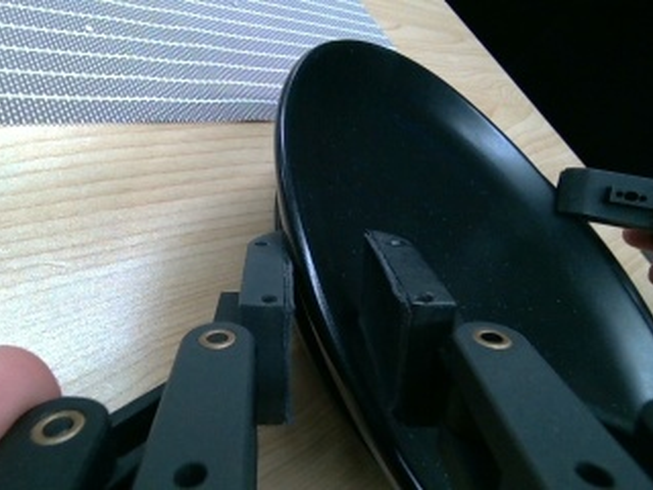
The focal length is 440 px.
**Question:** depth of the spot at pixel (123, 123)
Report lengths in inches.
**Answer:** About 6.6 in.

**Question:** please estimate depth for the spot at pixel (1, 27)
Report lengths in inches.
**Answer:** About 6.2 in.

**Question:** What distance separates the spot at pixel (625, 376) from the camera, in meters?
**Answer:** About 0.199 m.

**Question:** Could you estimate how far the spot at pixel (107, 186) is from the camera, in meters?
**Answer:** About 0.150 m.

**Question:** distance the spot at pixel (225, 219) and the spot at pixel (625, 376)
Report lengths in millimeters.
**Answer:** About 182 mm.

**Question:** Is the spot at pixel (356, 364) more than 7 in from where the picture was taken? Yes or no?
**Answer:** No.

